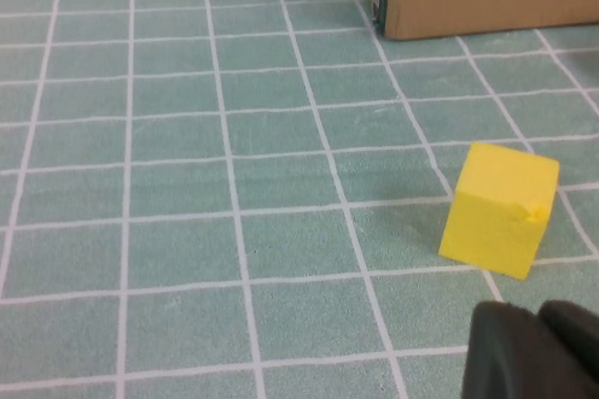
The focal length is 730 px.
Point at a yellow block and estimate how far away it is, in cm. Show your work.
Pixel: (506, 186)
Endpoints: (483, 268), (517, 151)
Apparent size = √((517 - 483)² + (268 - 151)²) = 122 px
Real size ≈ 4.9 cm
Depth = focal length × real size / apparent size = 730 × 4.9 / 122 = 29.3 cm
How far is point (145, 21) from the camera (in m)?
0.458
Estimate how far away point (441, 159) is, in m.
0.350
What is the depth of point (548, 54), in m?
0.421
